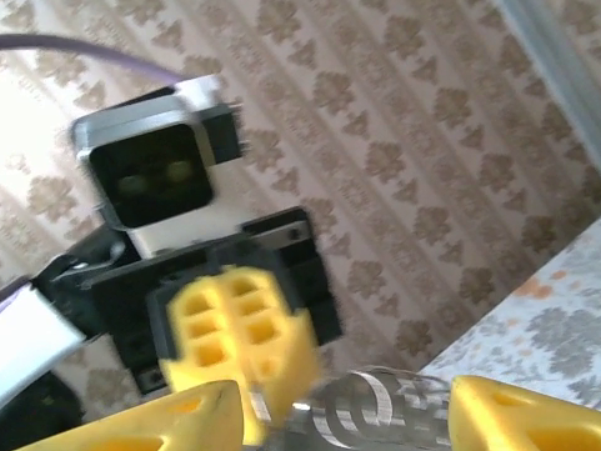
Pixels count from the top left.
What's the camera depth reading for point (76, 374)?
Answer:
78.3 cm
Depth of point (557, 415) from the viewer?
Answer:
7.0 cm
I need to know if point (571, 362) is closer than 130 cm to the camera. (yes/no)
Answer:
Yes
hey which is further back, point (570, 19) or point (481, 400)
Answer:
Point (570, 19)
